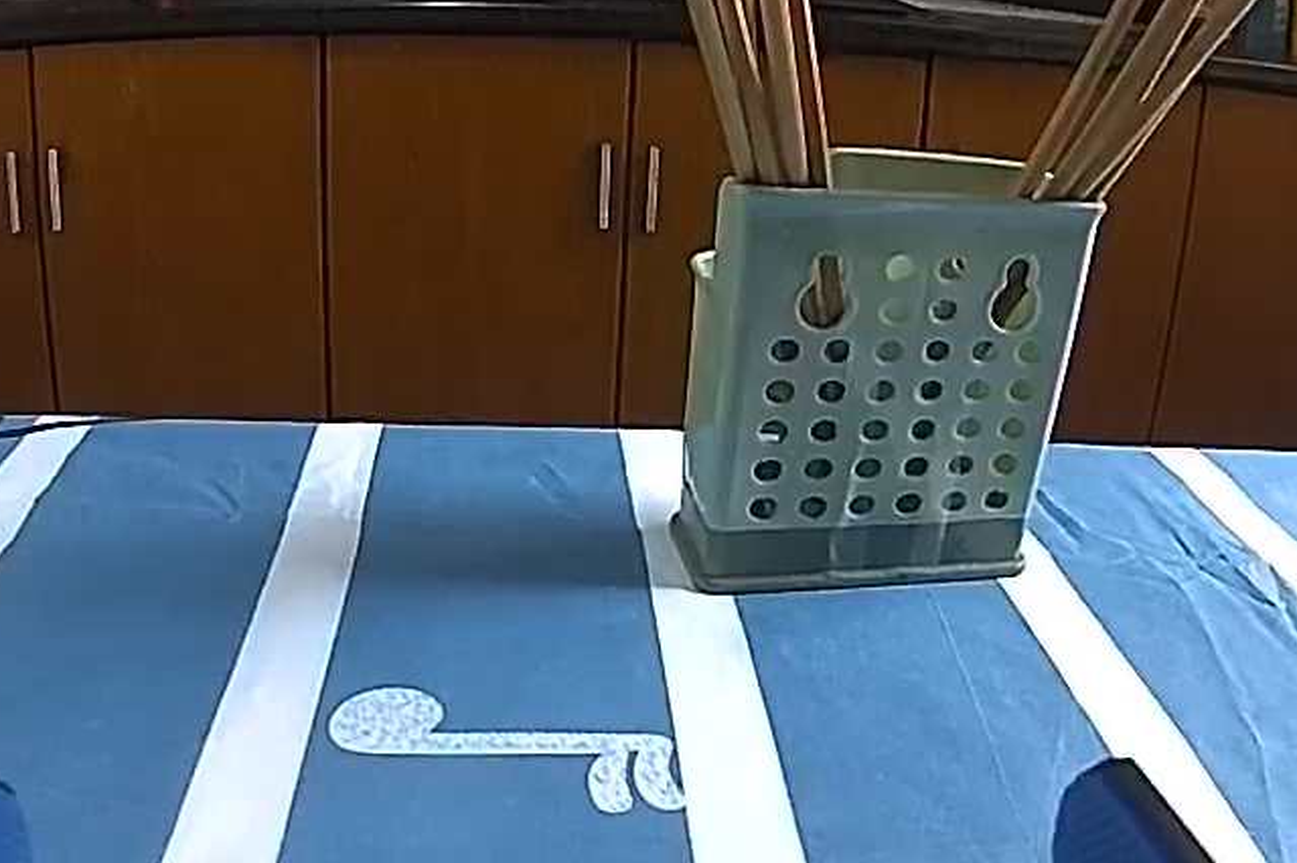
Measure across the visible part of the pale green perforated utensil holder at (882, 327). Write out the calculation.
Real size ≈ 15.4 cm
Edges: (870, 582), (903, 152)
Size in pixels = sqrt((903 - 870)^2 + (582 - 152)^2) = 431 px
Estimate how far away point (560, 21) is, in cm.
143.9
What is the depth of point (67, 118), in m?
1.453
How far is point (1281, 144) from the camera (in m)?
1.504
